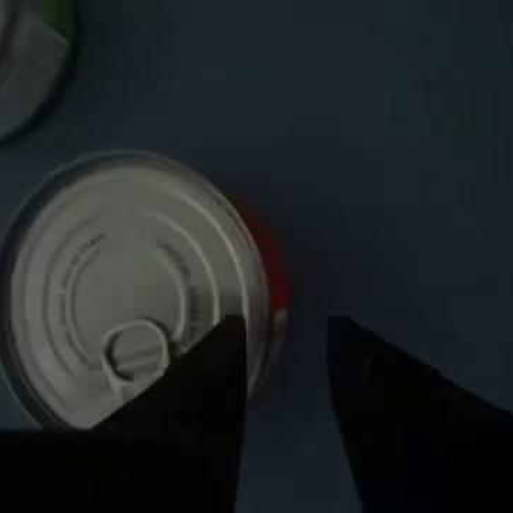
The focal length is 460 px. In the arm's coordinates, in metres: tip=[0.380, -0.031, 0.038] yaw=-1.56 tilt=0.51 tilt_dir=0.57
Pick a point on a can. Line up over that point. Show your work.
Can: pixel (136, 258)
Spot straight below the gripper: (315, 331)
Gap right in the picture ≈ -0.041 m
Gap up in the picture ≈ 0.020 m
Picture right, in the arm's axes = (cos(yaw), sin(yaw)) = (cos(-1.56), sin(-1.56)) = (0.011, -1.000)
Picture up, in the arm's axes = (-sin(yaw), cos(yaw)) = (1.000, 0.011)
Move = gap right × picture right + gap up × picture up = -0.041 × (0.011, -1.000) + 0.020 × (1.000, 0.011) = (0.020, 0.041) m
Goal = tip + move = (0.380, -0.031) + (0.020, 0.041) = (0.400, 0.010) m
Length of the move = √(0.020² + 0.041²) = 0.046 m
Lined up before moving (within 0.02 m)? 0.046 ≥ 0.02, so no
